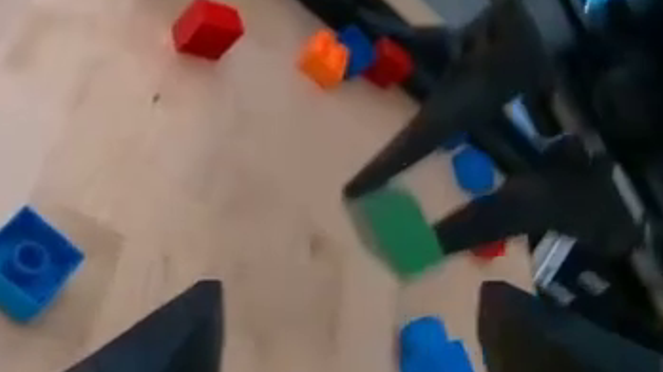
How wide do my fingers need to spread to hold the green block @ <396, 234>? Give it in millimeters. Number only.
22

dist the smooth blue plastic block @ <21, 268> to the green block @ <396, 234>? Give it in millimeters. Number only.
144

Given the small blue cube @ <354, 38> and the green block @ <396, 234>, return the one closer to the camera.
green block

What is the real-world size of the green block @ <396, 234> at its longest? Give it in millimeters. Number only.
31

